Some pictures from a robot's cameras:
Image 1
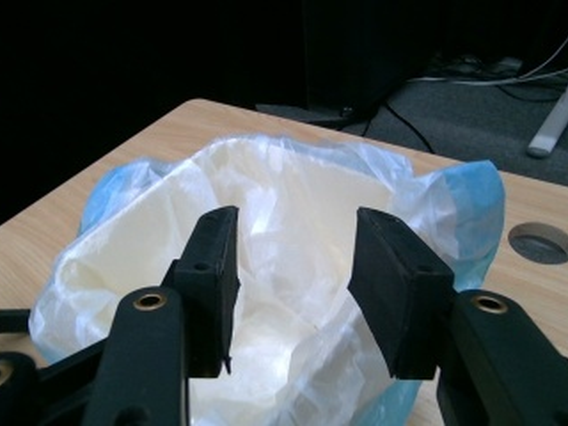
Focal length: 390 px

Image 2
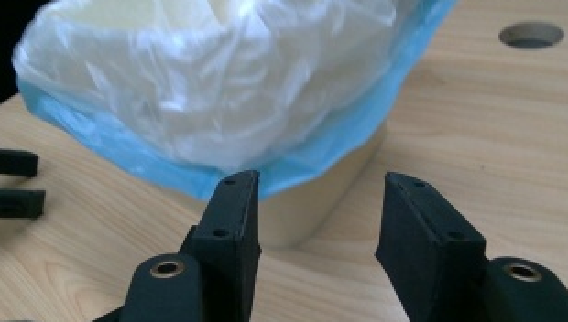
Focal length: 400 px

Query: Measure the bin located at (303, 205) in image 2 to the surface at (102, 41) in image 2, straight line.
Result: 13.2 cm
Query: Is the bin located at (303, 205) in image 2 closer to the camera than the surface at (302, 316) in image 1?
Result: yes
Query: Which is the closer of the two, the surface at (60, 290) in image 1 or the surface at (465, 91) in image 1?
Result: the surface at (60, 290) in image 1
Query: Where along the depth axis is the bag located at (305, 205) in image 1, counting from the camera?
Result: 26.1 cm
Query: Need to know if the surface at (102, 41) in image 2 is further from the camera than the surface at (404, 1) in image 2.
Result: no
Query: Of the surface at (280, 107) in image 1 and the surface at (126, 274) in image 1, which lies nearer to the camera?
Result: the surface at (126, 274) in image 1
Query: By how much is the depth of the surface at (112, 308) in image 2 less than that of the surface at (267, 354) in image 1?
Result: 4.6 cm
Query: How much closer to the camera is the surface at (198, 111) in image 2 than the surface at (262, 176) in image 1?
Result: 12.1 cm
